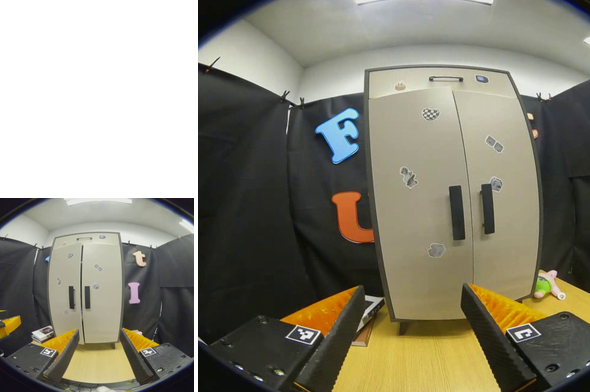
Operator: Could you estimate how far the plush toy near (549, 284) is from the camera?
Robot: 20.9 inches.
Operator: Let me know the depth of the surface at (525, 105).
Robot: 37.2 inches.
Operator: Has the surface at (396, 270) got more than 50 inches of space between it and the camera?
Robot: No.
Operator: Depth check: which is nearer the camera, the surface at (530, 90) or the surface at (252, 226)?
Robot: The surface at (252, 226).
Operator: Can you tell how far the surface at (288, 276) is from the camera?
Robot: 32.9 inches.
